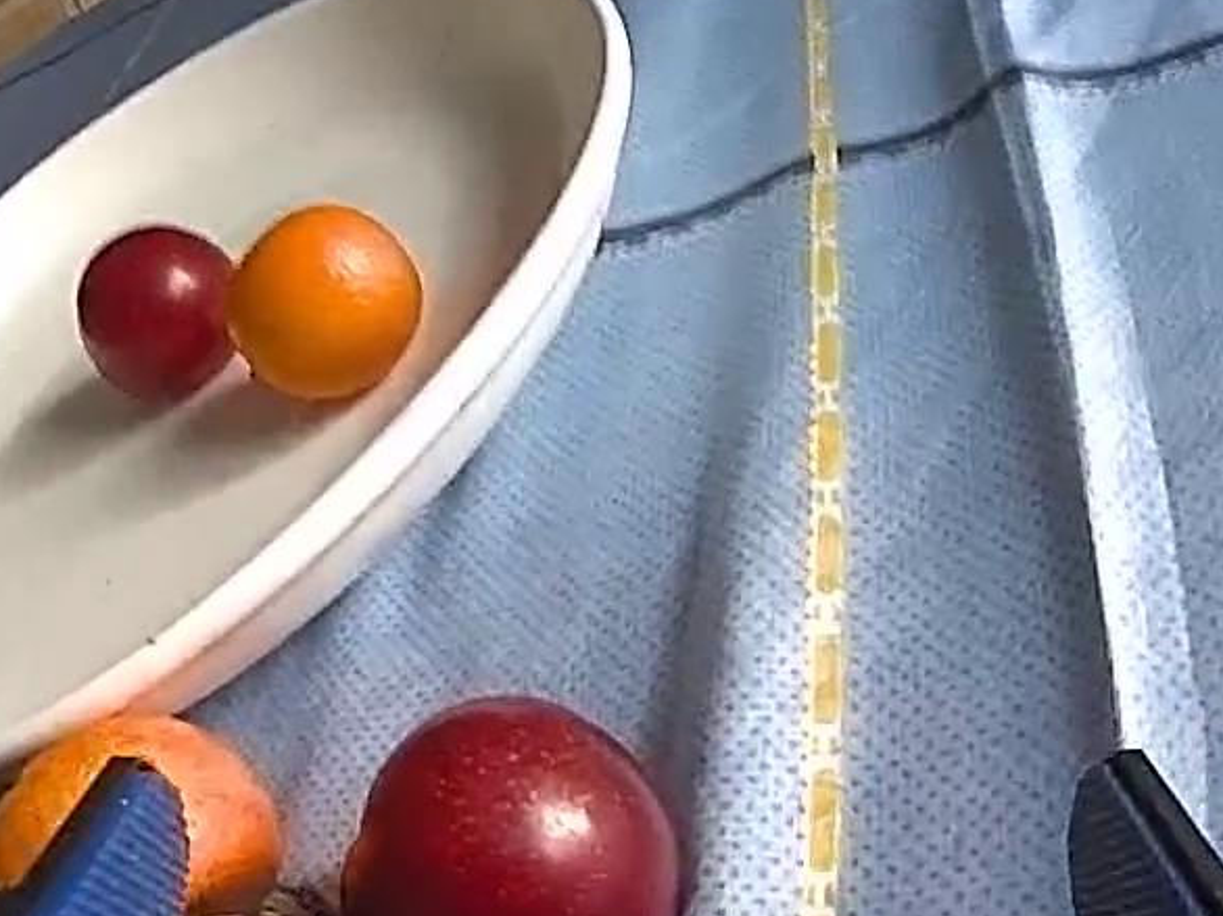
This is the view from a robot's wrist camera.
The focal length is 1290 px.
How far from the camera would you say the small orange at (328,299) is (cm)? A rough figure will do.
23
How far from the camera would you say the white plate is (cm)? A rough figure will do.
28
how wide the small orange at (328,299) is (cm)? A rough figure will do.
4
